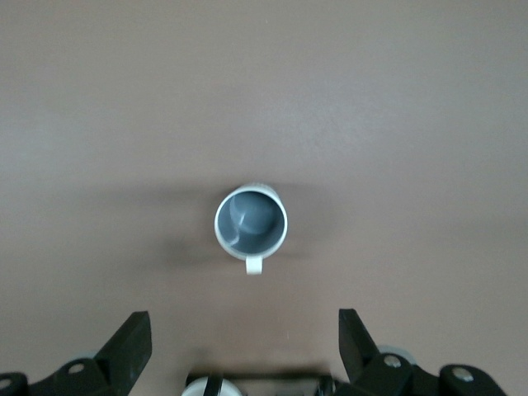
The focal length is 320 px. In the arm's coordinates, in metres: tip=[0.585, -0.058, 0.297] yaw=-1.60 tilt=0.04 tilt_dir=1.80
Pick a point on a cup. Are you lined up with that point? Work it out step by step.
Cup: at (250, 219)
Spot straight below the gripper: (264, 215)
Gap right in the picture ≈ -0.020 m
Gap up in the picture ≈ -0.005 m
Picture right, in the arm's axes = (cos(yaw), sin(yaw)) = (cos(-1.60), sin(-1.60)) = (-0.029, -1.000)
Picture up, in the arm's axes = (-sin(yaw), cos(yaw)) = (1.000, -0.029)
Move = gap right · picture right + gap up · picture up = -0.020 · (-0.029, -1.000) + (-0.005) · (1.000, -0.029) = (-0.004, 0.020) m
Goal = tip + move = (0.585, -0.058) + (-0.004, 0.020) = (0.581, -0.038) m
Distance to move = √((-0.004)² + 0.020²) = 0.02040 m
Lined up (within 0.02 m)? 0.02040 ≥ 0.02, so no
